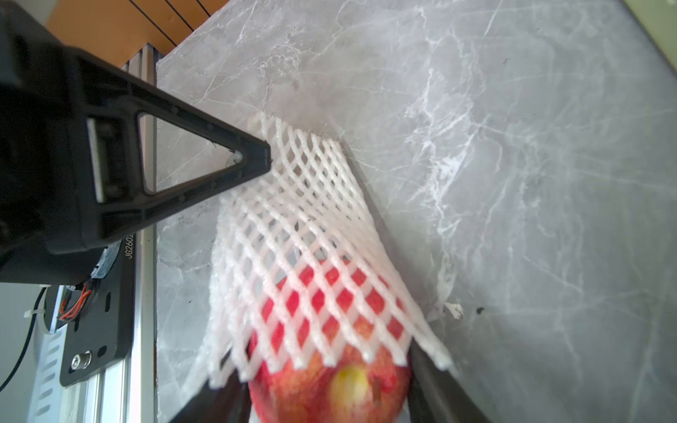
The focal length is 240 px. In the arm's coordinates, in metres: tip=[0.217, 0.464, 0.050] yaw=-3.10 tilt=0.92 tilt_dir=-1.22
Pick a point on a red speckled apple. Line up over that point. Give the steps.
Red speckled apple: pixel (283, 401)
Going straight down, the gripper lands at: (357, 334)
Gap right in the picture ≈ -0.003 m
Gap up in the picture ≈ -0.012 m
Picture right, in the arm's axes = (cos(yaw), sin(yaw)) = (cos(-3.10), sin(-3.10)) = (-0.999, -0.042)
Picture up, in the arm's axes = (-sin(yaw), cos(yaw)) = (0.042, -0.999)
Move = gap right · picture right + gap up · picture up = -0.003 · (-0.999, -0.042) + (-0.012) · (0.042, -0.999) = (0.002, 0.012) m
Target = tip + move = (0.217, 0.464) + (0.002, 0.012) = (0.219, 0.476) m
Length of the move = √(0.002² + 0.012²) = 0.012 m
Lined up before moving (within 0.02 m)? 0.012 < 0.02, so yes
